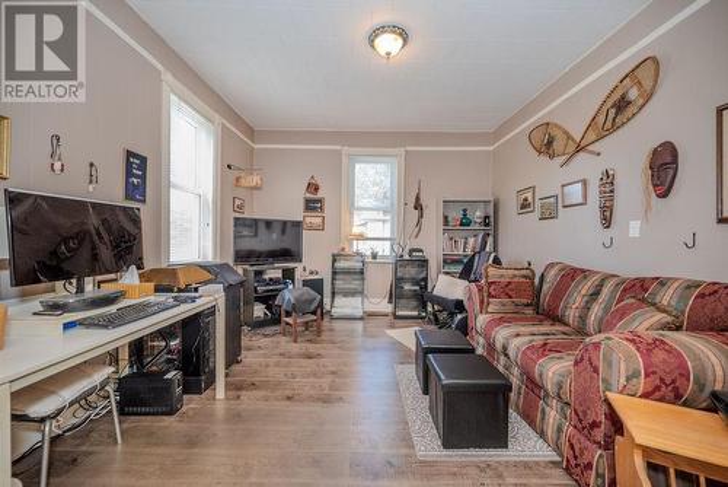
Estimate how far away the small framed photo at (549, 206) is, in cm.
358.8
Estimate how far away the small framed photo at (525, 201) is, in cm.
409.4
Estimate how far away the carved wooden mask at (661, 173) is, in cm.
219.5
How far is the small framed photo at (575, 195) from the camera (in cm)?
316.2
